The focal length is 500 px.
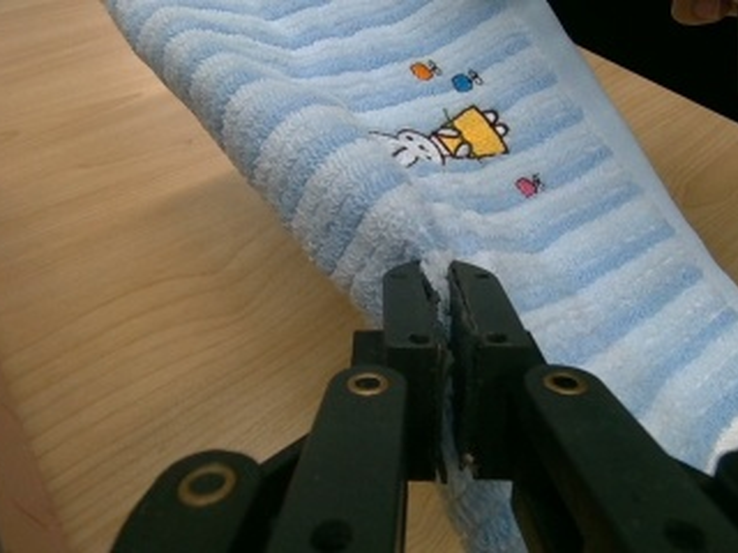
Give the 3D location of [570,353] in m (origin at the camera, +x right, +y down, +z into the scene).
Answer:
(0.061, 0.024, 0.150)

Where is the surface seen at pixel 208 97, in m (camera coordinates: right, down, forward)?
(-0.050, -0.055, 0.156)

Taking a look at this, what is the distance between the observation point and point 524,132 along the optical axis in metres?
0.191

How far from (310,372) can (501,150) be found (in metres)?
0.113

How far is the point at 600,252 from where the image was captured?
0.175 meters

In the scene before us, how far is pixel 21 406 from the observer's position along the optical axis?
0.184 metres

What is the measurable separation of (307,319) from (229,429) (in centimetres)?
5.6

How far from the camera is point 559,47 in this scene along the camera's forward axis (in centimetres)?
20.5

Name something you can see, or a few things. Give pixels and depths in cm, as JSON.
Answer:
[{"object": "striped towel", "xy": [538, 148], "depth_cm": 18.9}]

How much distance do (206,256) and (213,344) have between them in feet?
0.160

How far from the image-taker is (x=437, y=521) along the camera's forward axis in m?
0.165

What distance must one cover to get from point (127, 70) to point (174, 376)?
240 mm

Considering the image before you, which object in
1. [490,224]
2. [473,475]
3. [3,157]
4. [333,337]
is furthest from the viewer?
[3,157]

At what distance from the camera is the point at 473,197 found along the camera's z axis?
17.5cm

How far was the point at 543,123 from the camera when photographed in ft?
0.633

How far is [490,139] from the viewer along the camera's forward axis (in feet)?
0.616

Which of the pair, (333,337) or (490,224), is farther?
(333,337)

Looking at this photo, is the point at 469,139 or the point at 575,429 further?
the point at 469,139
